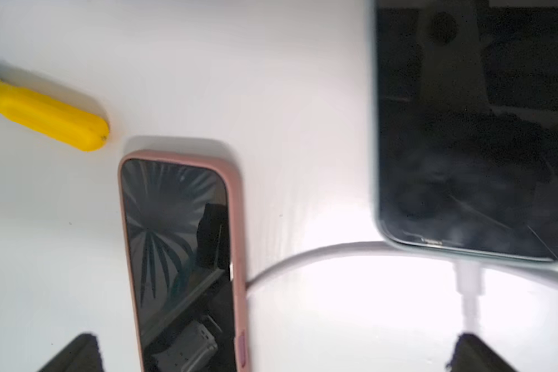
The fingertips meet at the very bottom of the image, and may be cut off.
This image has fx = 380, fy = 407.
Prompt: How much more must the gripper move forward for its fingers to be level with the pale-blue-cased smartphone seen at (483, 40)? (in mm)
Response: 68

Prompt: on the wrist cam picture how far up or down is the pale-blue-cased smartphone seen at (483, 40) from where the fingers aim
(in mm)
Response: 58 up

Prompt: what sideways move puts the gripper in line with the pale-blue-cased smartphone seen at (483, 40)? (in mm)
Response: 71 right

